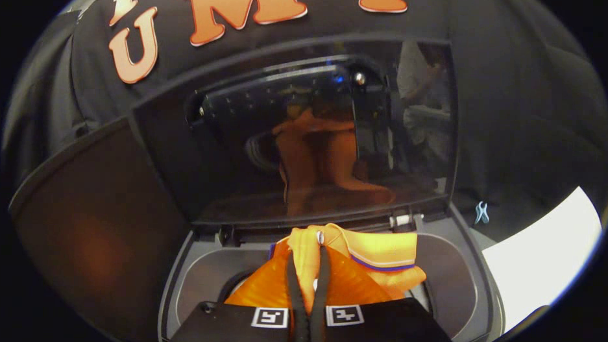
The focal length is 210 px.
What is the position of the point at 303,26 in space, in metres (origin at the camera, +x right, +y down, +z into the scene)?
(-0.005, -0.471, 0.456)

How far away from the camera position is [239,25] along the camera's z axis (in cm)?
44.5

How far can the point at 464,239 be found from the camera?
0.226 m

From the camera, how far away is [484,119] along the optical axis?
1.943 feet

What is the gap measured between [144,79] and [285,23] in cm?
55.6

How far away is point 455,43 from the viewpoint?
43.3cm

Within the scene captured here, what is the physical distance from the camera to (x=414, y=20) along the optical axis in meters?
0.410

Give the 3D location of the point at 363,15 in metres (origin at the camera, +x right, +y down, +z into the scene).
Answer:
(0.174, -0.519, 0.425)

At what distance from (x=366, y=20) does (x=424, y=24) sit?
20.9 cm

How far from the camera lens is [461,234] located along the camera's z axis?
0.236 m

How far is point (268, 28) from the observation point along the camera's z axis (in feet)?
1.505

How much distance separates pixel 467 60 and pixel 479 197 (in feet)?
2.778

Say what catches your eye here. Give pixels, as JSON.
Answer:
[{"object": "washing machine", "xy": [464, 274]}, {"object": "lid", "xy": [225, 136]}, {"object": "orange garment", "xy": [370, 257]}]

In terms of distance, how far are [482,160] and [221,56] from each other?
116.9cm

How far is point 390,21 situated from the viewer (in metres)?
0.428
